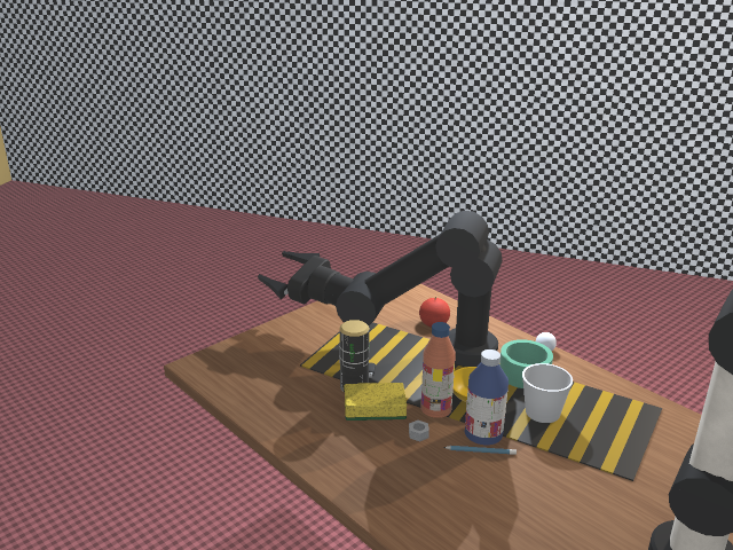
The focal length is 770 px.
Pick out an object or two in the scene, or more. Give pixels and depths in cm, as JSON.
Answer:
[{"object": "can", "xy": [354, 353], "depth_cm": 136.0}, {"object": "bottle", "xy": [487, 400], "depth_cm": 124.6}, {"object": "sponge", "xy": [375, 401], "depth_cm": 133.8}]

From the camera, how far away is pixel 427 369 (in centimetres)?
131.5

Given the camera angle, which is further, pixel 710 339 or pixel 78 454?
pixel 78 454

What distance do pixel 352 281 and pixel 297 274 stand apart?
0.115 metres

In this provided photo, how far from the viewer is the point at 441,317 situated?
62.95 inches

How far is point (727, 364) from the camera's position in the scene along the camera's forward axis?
34.77 inches

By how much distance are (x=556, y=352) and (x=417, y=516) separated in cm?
54.6

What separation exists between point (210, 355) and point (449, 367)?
0.503 metres

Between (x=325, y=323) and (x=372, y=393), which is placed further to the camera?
(x=325, y=323)

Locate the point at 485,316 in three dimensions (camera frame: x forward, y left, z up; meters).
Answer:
(1.469, -0.225, -0.080)

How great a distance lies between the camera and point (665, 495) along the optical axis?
119.1 centimetres

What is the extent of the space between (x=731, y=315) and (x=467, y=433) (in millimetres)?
543

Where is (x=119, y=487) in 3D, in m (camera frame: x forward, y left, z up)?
(2.443, 0.797, -0.687)

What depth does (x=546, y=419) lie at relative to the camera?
1.337m

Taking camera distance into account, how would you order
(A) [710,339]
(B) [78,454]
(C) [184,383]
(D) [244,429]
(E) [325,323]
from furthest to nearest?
(B) [78,454], (E) [325,323], (C) [184,383], (D) [244,429], (A) [710,339]

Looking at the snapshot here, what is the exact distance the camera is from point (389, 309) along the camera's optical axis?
66.85 inches

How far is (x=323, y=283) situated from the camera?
1.499 metres

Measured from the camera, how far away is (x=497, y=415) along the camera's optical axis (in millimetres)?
1263
